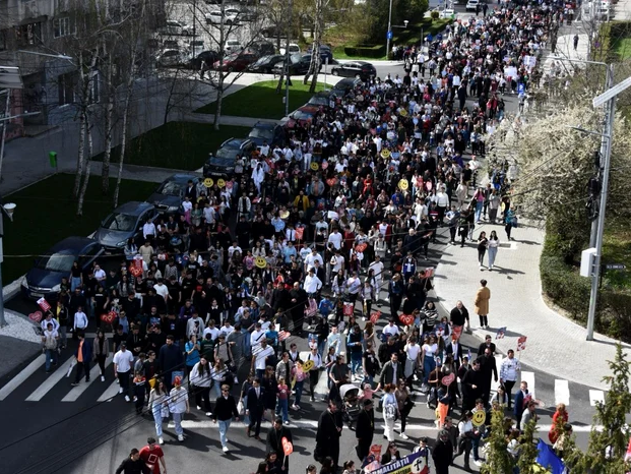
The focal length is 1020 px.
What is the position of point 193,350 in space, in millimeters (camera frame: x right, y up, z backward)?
(-2505, -2327, -20886)

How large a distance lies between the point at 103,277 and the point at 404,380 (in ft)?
29.4

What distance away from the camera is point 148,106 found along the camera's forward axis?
39.6m

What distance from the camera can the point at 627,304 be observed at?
24.3 metres

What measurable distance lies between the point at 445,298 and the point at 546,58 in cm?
4229

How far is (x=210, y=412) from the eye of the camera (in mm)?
20197

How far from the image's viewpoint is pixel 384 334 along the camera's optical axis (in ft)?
72.8

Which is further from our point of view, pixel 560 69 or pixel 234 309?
pixel 560 69

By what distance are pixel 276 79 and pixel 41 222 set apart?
98.0 feet

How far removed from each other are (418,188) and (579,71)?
50.0ft

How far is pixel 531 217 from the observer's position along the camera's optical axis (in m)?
28.9

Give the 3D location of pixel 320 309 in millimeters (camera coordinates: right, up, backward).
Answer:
(118, -1682, -23531)

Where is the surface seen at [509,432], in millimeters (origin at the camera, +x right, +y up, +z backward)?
(3041, -3065, -15908)

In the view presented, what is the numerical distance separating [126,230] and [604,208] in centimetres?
1343

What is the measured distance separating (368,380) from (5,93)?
19043 millimetres

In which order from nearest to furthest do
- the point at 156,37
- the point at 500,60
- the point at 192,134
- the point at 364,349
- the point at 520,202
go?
the point at 364,349, the point at 520,202, the point at 156,37, the point at 192,134, the point at 500,60

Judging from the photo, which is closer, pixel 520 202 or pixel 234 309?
pixel 234 309

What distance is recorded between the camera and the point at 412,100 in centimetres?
4614

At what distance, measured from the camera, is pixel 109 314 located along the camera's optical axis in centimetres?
2258

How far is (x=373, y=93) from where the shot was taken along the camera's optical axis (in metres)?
48.5

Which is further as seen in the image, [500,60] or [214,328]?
[500,60]

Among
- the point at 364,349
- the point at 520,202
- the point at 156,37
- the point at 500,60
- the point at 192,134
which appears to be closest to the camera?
the point at 364,349

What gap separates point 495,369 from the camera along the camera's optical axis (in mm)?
20484
